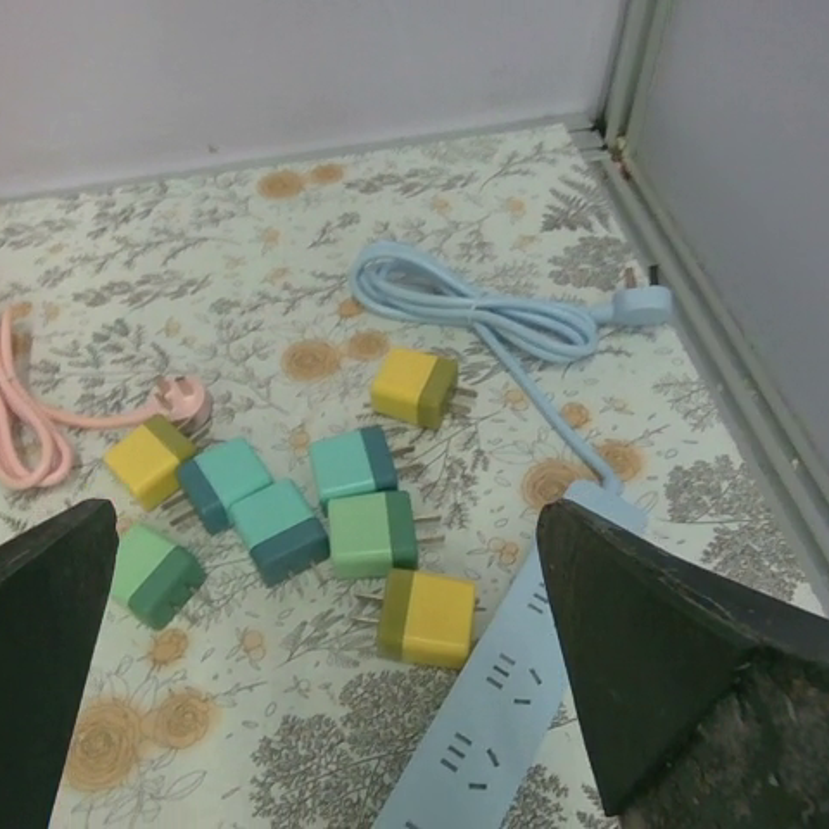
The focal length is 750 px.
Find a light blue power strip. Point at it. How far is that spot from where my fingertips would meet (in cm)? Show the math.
Where the fingertips would meet: pixel (326, 515), depth ≈ 14.9 cm
Light blue power strip: pixel (477, 750), depth ≈ 32.3 cm
Forward = object depth − fingertip depth = 32.3 − 14.9 = 17.4 cm
Right of the fingertips ≈ 6.5 cm
Down from the fingertips ≈ 12.4 cm
Straight-line distance = √(forward² + right² + down²) = √(17.4² + 6.5² + 12.4²) = 22.3 cm
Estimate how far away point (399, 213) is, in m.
0.592
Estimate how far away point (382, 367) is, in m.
0.466
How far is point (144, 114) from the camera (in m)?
0.625
